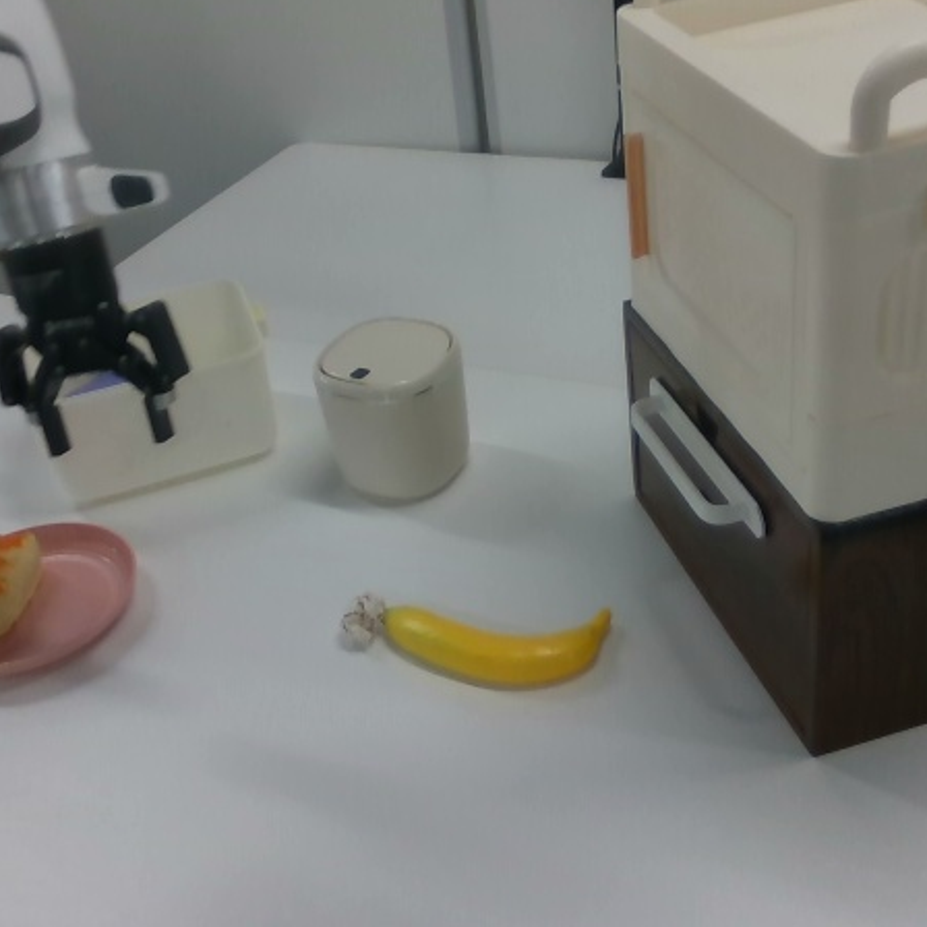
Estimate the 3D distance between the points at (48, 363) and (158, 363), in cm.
8.8
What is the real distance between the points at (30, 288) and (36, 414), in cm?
11.6
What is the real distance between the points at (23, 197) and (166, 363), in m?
0.151
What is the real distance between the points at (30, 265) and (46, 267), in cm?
1.2
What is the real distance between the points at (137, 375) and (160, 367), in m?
0.021
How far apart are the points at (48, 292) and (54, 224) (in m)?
0.050
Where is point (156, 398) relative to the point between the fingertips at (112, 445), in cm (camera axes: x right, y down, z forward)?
4.1, -3.6, -3.2
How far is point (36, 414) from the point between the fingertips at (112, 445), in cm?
6.4
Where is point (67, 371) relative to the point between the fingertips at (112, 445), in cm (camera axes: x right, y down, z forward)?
-2.8, -5.6, -2.5
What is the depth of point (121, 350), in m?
0.945
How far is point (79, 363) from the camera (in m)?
0.942
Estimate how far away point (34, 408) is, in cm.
96.4
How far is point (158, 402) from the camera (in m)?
0.941
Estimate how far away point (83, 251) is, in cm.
90.5
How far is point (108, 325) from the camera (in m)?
0.925
